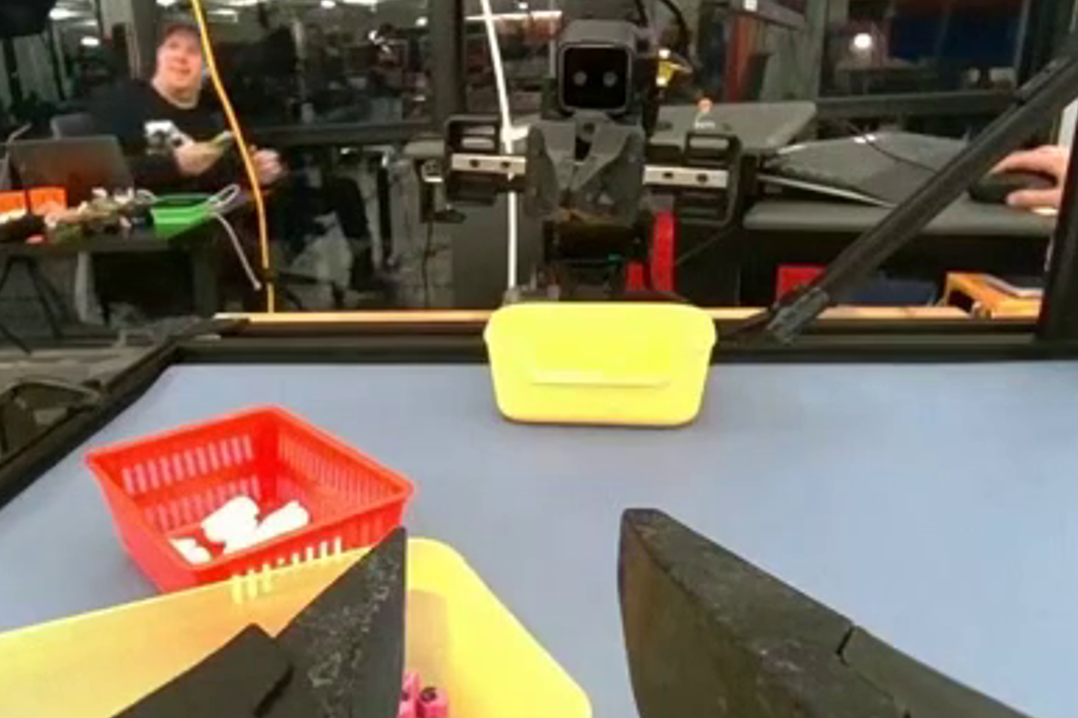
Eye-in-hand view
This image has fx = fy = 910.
The distance from the camera to the yellow bin at [559, 339] is 0.669 m.
The distance from the camera to the red slotted plastic basket at [255, 451] is 0.526 m.
In real life, the yellow bin at [559, 339] is about 0.143 m long.
